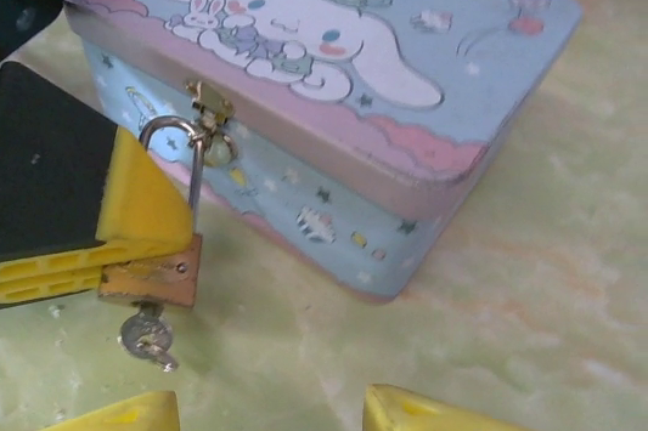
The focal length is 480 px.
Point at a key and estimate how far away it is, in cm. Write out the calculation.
Pixel: (150, 340)
Opposite edges: (141, 305), (149, 362)
Apparent size = sqrt((149 - 141)^2 + (362 - 305)^2) = 58 px
True size ≈ 1.8 cm
Depth = focal length * true size / apparent size = 480 * 1.8 / 58 = 14.9 cm
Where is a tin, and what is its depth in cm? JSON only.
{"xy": [381, 114], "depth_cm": 14.6}
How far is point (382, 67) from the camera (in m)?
0.16
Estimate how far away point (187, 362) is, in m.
0.17
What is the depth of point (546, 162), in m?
0.24
